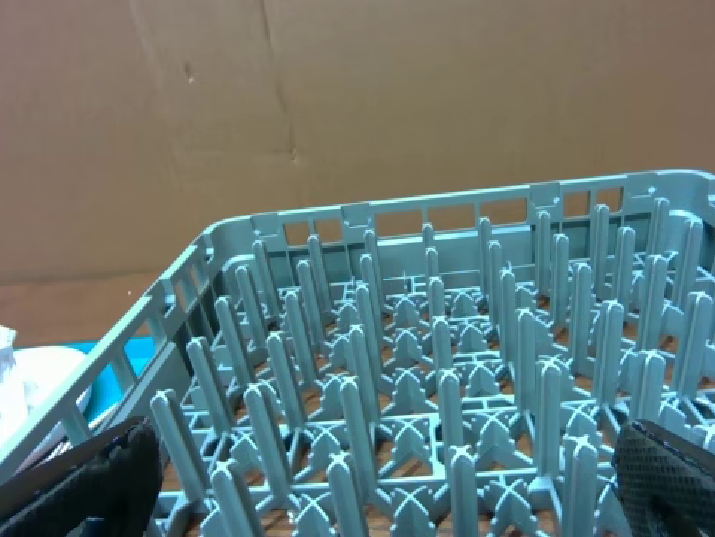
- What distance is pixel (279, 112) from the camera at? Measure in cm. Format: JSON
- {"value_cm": 57.6}
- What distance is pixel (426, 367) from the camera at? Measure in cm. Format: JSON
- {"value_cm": 39.2}
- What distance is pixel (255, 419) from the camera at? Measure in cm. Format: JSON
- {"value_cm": 26.5}
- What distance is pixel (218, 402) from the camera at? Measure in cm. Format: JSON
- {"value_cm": 33.9}
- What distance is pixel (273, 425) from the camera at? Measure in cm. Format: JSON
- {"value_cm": 27.1}
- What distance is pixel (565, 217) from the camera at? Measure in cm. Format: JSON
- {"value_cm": 48.0}
